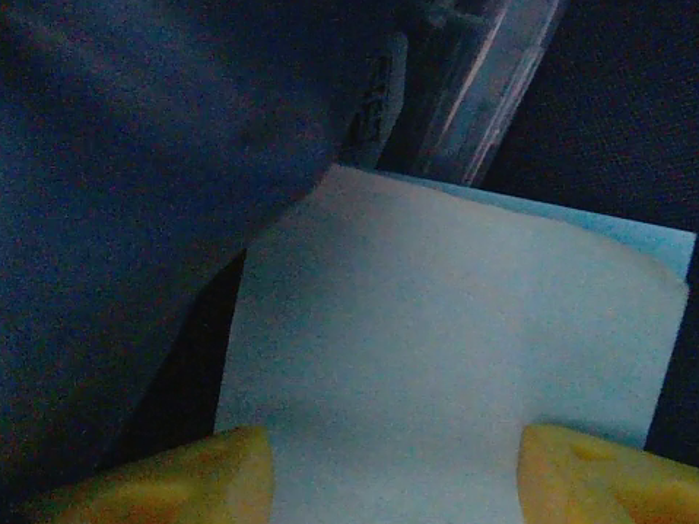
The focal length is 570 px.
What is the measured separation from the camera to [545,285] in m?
0.094

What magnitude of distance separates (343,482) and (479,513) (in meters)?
0.026

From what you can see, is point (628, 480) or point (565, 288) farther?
point (565, 288)

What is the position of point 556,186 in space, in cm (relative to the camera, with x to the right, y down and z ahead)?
(4.5, -1.7, 12.2)

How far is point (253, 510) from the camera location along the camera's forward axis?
0.086 m

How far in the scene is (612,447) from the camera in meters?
0.078

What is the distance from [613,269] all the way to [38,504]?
0.287 feet

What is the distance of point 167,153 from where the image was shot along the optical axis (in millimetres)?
53

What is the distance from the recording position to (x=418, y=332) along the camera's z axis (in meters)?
0.102

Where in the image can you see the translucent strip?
(479, 32)

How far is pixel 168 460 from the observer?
80 millimetres

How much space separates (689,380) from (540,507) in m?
0.048

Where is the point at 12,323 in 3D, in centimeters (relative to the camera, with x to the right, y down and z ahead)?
(-2.8, 0.5, 5.0)

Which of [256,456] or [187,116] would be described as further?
[256,456]

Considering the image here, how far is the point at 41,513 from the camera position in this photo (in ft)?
0.221

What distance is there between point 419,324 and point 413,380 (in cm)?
1.0

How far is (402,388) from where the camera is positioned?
0.105m
